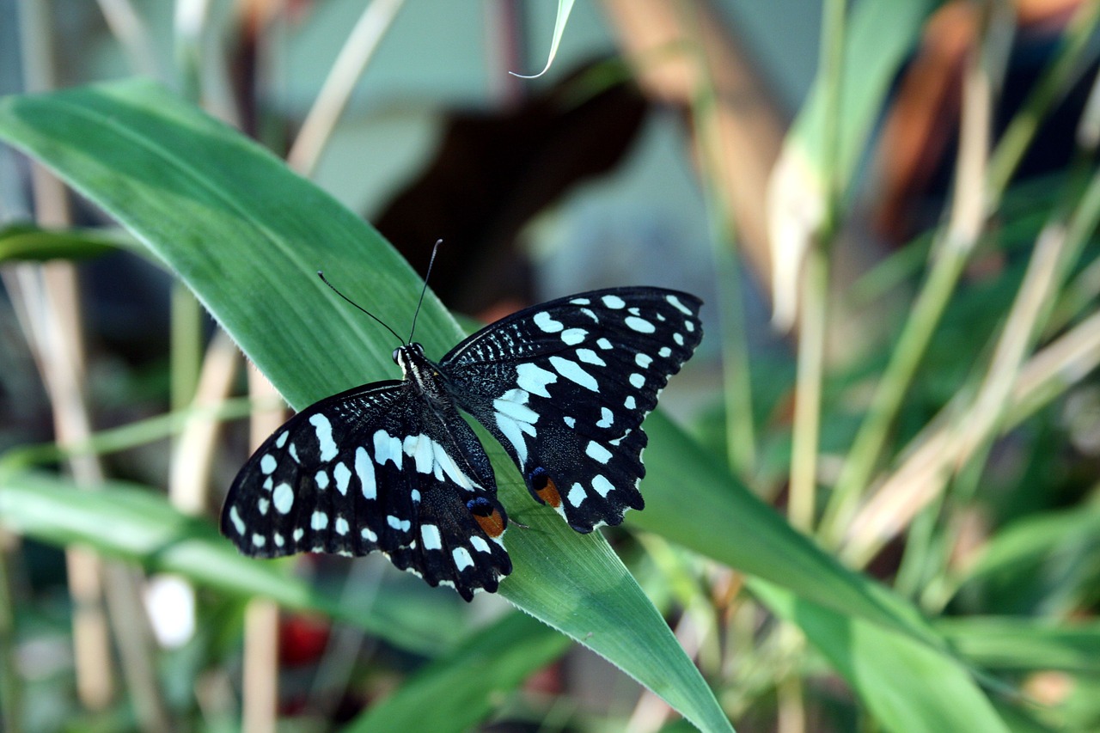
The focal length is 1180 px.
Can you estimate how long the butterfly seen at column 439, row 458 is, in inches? approximately 3.2 inches
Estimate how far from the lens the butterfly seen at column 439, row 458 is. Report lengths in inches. approximately 7.7 inches
